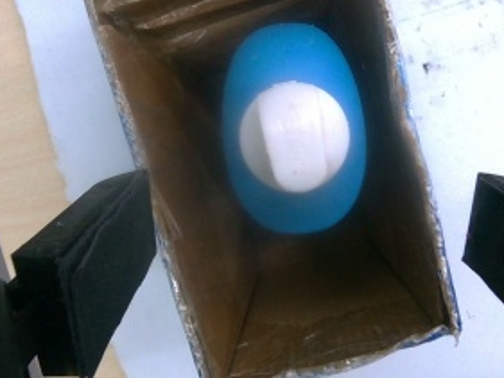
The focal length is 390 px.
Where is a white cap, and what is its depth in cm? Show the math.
Pixel: (295, 129)
Opposite edges: (295, 81), (295, 192)
Size in pixels = 192 − 81 = 111 px
Actual size ≈ 3.3 cm
Depth = focal length × actual size / size in pixels = 390 × 3.3 / 111 = 11.6 cm
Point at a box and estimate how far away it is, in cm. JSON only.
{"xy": [300, 305], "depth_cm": 21.1}
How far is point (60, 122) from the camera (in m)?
0.323
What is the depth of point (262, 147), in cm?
11.0
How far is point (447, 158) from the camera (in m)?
0.302
